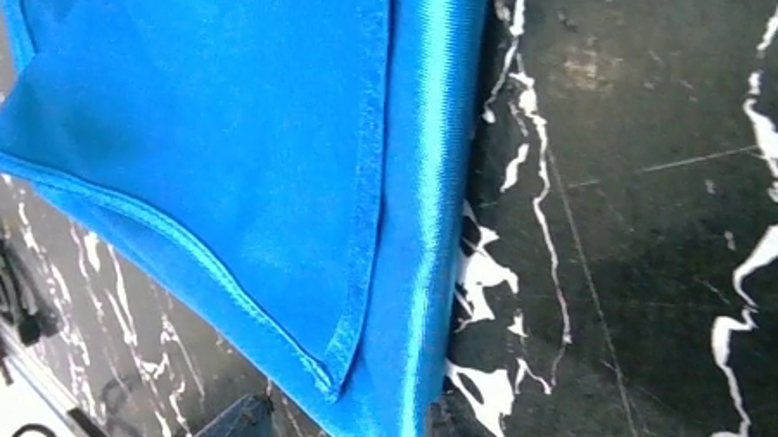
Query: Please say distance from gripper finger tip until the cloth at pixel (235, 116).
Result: 10.4 centimetres
